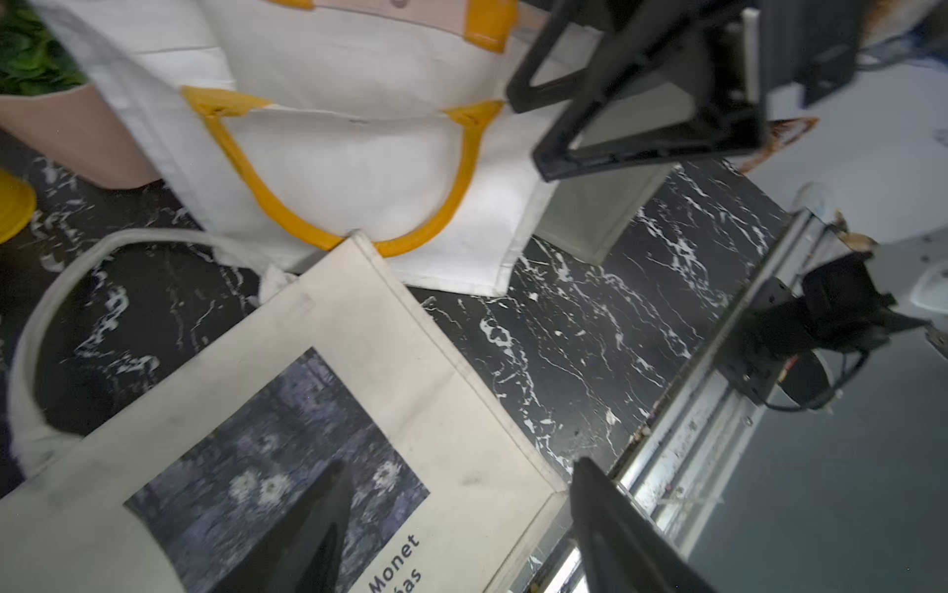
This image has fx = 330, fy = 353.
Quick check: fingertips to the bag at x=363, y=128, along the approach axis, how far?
0.198 m
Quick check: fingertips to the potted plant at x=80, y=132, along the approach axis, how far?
0.254 m
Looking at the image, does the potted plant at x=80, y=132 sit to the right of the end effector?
No
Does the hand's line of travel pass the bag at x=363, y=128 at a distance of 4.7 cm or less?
No
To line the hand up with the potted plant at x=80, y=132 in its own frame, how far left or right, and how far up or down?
0.335 m to the left / 0.072 m up
